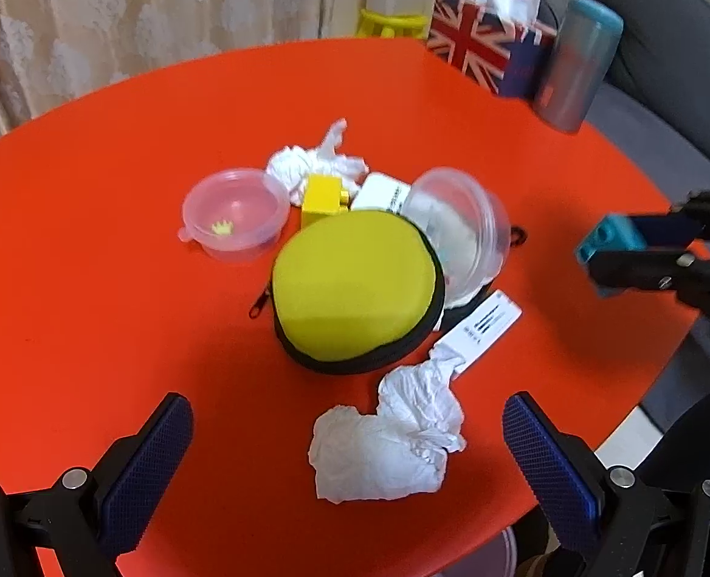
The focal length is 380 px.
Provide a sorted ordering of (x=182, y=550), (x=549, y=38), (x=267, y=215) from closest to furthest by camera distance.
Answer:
(x=182, y=550)
(x=267, y=215)
(x=549, y=38)

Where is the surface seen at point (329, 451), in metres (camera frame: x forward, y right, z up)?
(0.130, -0.009, -0.061)

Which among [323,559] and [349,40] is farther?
[349,40]

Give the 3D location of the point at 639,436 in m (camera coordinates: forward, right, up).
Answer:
(0.611, 0.644, -0.328)

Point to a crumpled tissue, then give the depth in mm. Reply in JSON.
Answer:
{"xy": [387, 430], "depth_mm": 129}

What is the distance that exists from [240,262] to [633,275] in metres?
0.196

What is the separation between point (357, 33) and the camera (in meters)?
1.323

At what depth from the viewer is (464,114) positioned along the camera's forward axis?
334 millimetres

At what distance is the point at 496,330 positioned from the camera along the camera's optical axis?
182 mm

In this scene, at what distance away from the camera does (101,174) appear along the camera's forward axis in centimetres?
23.6

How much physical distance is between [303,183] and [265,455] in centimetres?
14.8

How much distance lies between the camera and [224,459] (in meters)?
0.139

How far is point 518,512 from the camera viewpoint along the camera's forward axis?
135 mm

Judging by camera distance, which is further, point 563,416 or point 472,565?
point 472,565

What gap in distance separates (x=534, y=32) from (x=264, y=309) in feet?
1.302

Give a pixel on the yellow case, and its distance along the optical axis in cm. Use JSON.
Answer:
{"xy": [354, 287], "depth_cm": 15.3}

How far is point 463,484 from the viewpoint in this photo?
14.3 cm

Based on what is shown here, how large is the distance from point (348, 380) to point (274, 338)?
4.1cm

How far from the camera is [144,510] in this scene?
7.0 centimetres
